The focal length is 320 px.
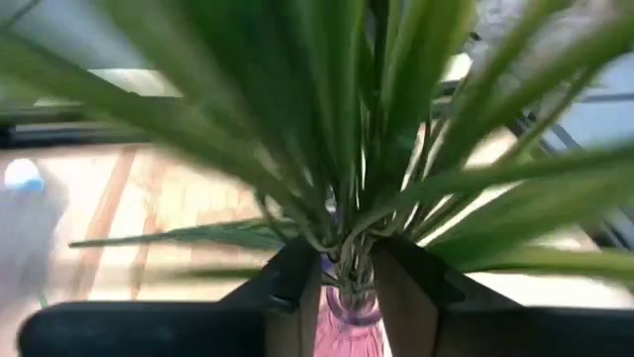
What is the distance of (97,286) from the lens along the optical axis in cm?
30.9

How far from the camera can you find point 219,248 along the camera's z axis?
1.106 feet

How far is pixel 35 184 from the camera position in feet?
1.18

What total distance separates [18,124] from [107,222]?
0.735 ft

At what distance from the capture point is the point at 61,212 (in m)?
0.36

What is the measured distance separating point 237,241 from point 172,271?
0.07m

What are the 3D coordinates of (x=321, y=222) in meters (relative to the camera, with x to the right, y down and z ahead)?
(0.001, 0.012, 0.092)

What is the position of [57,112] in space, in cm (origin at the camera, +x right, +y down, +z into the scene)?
(-37.4, -9.8, 45.3)

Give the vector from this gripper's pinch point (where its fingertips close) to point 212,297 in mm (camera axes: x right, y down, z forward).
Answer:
(-112, 94, 194)

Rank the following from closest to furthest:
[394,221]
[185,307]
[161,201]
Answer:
[185,307], [394,221], [161,201]

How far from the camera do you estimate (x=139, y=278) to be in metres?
0.32

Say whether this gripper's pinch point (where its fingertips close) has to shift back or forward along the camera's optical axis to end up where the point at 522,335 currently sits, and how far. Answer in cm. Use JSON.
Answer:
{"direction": "back", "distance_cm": 7.0}

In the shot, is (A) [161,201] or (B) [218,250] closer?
(B) [218,250]

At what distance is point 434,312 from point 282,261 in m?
0.03

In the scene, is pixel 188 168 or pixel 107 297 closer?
pixel 107 297

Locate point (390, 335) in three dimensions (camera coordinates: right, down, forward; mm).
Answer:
(20, 42, 85)

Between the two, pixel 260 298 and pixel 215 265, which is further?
pixel 215 265

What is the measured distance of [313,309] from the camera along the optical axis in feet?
0.25

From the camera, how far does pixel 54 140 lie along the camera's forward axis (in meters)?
0.42

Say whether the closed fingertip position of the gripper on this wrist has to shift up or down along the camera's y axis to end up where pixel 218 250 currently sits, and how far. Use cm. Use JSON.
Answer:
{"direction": "down", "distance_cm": 5.5}

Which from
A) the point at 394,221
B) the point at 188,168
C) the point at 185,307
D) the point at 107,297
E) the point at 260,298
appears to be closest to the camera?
the point at 185,307

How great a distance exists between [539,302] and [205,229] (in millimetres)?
347

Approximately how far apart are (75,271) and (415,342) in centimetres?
36.9

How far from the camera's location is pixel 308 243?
86mm

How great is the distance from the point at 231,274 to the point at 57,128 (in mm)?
333

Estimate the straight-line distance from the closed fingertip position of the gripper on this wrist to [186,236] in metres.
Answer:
0.28

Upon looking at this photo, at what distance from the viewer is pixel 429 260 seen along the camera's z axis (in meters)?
0.08
